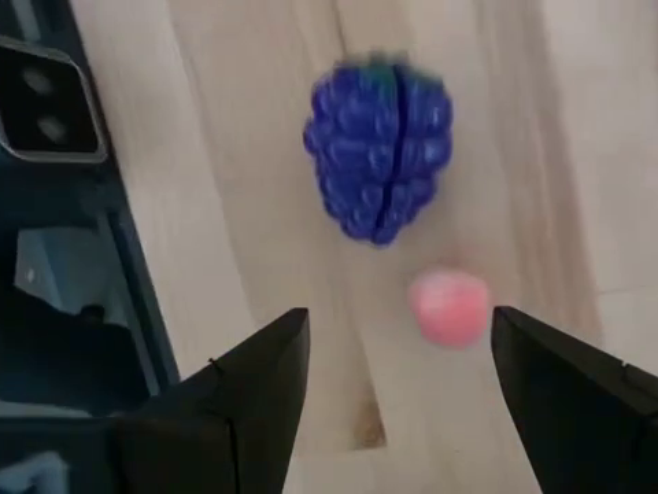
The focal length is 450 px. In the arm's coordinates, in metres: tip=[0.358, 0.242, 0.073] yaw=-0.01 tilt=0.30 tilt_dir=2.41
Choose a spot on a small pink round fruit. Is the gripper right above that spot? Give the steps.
Small pink round fruit: pixel (447, 292)
Going straight down, the gripper lands at: (424, 267)
Error right in the picture ≈ 0.010 m
Error up in the picture ≈ -0.010 m
Picture right, in the arm's axes = (cos(yaw), sin(yaw)) = (cos(-0.01), sin(-0.01)) = (1.000, -0.010)
Picture up, in the arm's axes = (-sin(yaw), cos(yaw)) = (0.010, 1.000)
Move = error right · picture right + error up · picture up = 0.010 · (1.000, -0.010) + (-0.010) · (0.010, 1.000) = (0.010, -0.010) m
New position = tip + move = (0.358, 0.242) + (0.010, -0.010) = (0.368, 0.232) m
Length of the move = √(0.010² + (-0.010)²) = 0.014 m
Lined up (within 0.02 m)? 0.014 < 0.02, so yes
